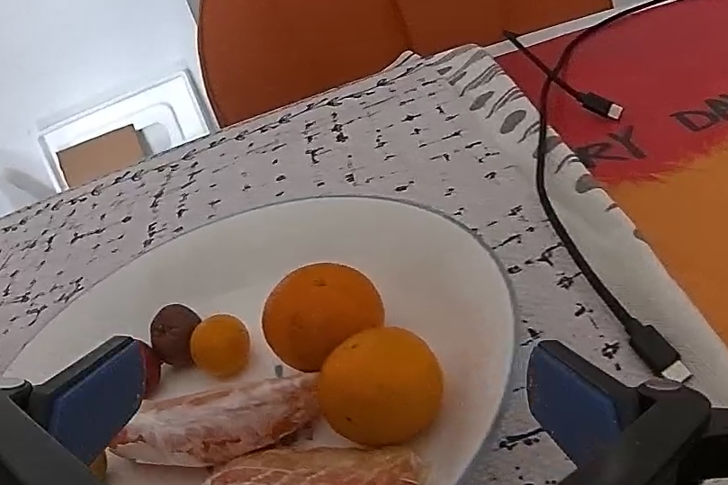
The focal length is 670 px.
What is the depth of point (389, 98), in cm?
45.5
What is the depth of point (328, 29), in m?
0.742
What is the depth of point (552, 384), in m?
0.113
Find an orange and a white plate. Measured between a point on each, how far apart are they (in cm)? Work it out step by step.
Orange: at (320, 304), depth ~ 22.5 cm
White plate: at (435, 275), depth ~ 23.2 cm
Offset across the image ~ 4.1 cm
Depth offset = 23.2 - 22.5 = 0.7 cm
Distance = sqrt(offset across the image**2 + depth offset**2) = sqrt(4.1**2 + 0.7**2) = 4.2 cm
